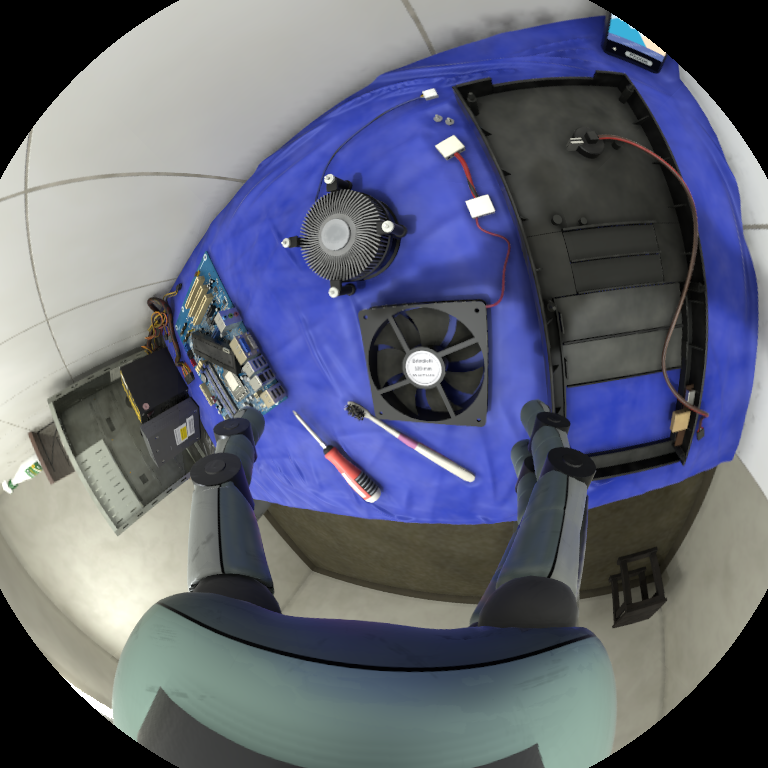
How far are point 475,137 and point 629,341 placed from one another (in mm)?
236

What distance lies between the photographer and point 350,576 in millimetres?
2408

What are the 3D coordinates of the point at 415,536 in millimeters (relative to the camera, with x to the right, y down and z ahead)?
(216, 1047, 1584)

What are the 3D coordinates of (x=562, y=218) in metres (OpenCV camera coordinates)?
(0.152, -0.141, 0.155)

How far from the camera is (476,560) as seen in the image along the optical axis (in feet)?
4.820

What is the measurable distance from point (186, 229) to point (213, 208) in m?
0.058

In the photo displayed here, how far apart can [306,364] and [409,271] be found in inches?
7.09

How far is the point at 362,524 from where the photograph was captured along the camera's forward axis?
1.764 meters

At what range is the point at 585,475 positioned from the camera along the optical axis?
0.056 meters

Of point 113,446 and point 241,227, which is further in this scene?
point 113,446

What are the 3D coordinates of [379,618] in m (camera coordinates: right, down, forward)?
(-0.043, 2.241, 1.800)

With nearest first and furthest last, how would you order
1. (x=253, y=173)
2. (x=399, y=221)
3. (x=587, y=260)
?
(x=587, y=260), (x=399, y=221), (x=253, y=173)

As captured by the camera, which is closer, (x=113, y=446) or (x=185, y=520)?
(x=113, y=446)

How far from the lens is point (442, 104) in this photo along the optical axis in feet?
0.467

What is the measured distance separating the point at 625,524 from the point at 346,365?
70.65 inches

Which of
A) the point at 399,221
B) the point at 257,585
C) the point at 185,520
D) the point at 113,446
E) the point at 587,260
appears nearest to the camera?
the point at 257,585

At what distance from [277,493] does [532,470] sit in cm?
57.5

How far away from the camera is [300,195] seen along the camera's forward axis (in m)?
0.239

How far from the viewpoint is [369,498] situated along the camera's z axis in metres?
0.356

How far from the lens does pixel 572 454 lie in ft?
0.217

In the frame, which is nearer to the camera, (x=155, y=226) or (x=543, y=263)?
(x=543, y=263)

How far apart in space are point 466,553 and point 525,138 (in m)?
1.968

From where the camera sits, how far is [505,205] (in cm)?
17.5
